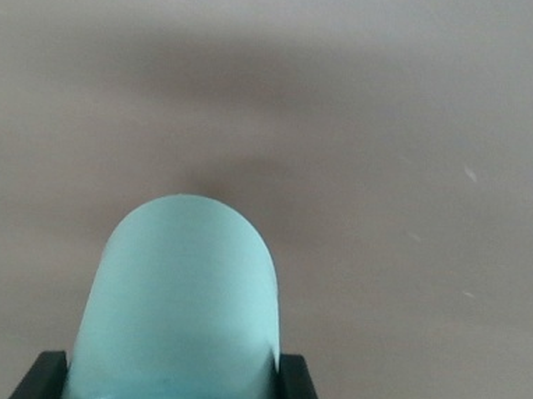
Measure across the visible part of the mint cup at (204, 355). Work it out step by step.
True span ≈ 5.4 cm
Opposite edges: (72, 354), (278, 357)
Span in the image = √((278 - 72)² + (357 - 354)²) = 206 px
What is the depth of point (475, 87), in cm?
29.5
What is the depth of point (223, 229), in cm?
17.5
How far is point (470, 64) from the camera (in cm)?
29.1
